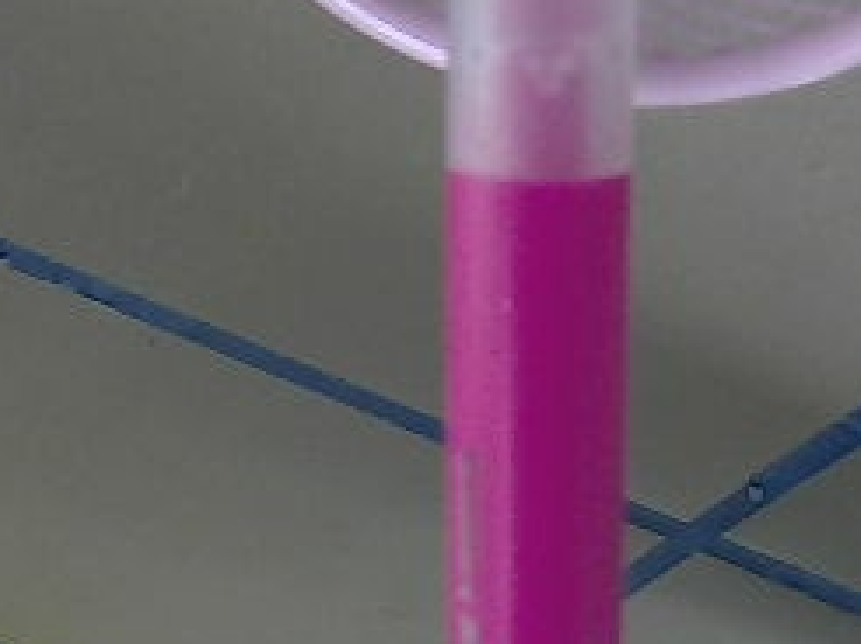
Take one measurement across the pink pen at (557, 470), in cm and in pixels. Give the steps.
Physical span ≈ 1.4 cm
Edges: (449, 470), (621, 470)
Span in the image = 621 − 449 = 172 px
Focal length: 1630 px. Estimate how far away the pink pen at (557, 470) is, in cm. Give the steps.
Depth = focal length × physical span ÷ span in the image = 1630 × 1.4 ÷ 172 = 13.3 cm
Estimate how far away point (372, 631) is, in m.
0.523
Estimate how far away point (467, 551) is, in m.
0.138
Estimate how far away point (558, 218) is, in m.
0.127
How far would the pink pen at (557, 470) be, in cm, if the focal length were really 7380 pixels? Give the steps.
Depth = focal length × physical span ÷ span in the image = 7380 × 1.4 ÷ 172 = 60.1 cm
